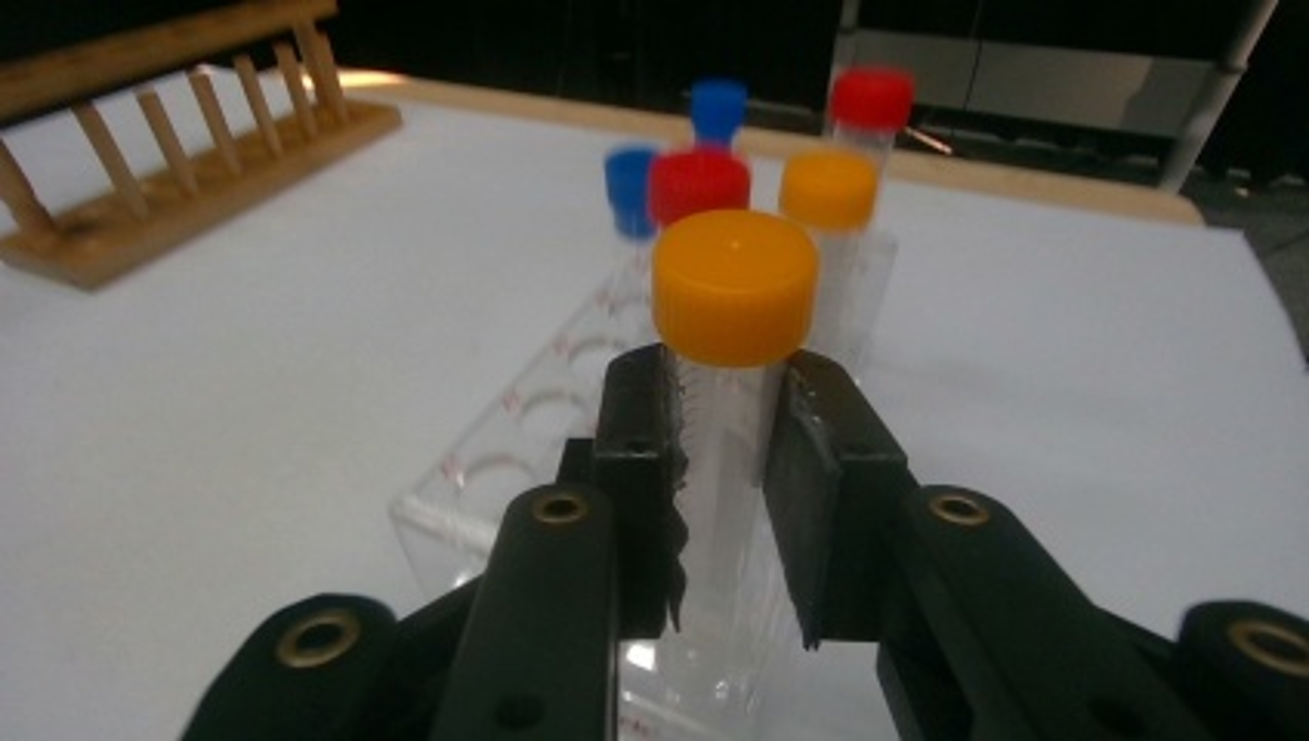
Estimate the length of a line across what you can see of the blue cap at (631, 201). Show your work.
Real size ≈ 2.1 cm
Opposite edges: (631, 146), (631, 236)
Apparent size = 236 - 146 = 90 px
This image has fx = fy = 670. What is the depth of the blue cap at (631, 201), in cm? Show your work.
Distance = focal length * real size / apparent size = 670 * 2.1 / 90 = 15.6 cm
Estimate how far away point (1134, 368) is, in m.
0.281
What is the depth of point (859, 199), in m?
0.143
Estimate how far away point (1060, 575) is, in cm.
6.0
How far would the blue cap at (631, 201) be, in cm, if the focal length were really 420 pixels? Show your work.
Distance = focal length * real size / apparent size = 420 * 2.1 / 90 = 9.8 cm
